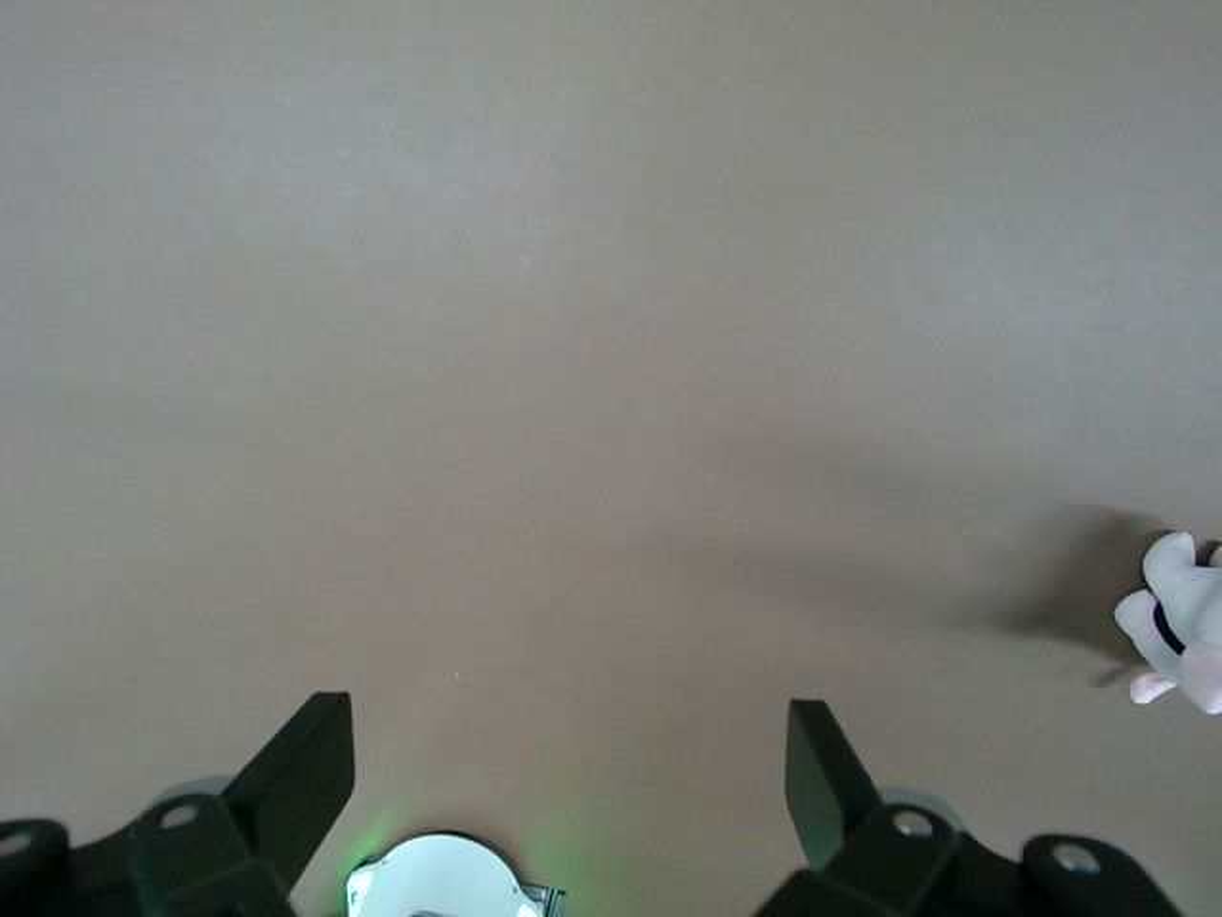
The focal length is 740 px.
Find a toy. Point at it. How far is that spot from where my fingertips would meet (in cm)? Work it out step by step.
Where the fingertips would meet: at (570, 746), depth ≈ 16.4 cm
Toy: at (1169, 619), depth ≈ 54.4 cm
Ahead = object depth − fingertip depth = 54.4 − 16.4 = 38.0 cm
Right of the fingertips ≈ 42.1 cm
Down from the fingertips ≈ 5.1 cm
Distance = √(ahead² + right² + down²) = √(38.0² + 42.1² + 5.1²) = 56.9 cm
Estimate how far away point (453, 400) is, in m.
0.58
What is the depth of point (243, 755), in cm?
65.5
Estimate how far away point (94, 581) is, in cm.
62.6
